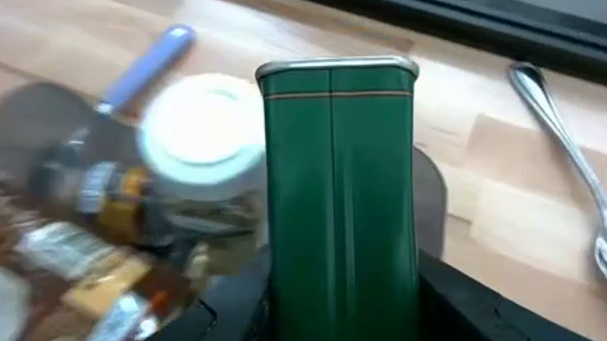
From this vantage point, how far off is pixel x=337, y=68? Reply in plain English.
I'd estimate 82 mm.

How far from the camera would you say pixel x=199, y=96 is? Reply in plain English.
Maybe 156 mm.

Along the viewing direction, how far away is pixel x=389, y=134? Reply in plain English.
Roughly 81 mm.

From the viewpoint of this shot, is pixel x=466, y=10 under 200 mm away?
no

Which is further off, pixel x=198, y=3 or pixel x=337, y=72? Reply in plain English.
The farther one is pixel x=198, y=3.

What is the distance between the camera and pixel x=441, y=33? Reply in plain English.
Depth: 314 mm.

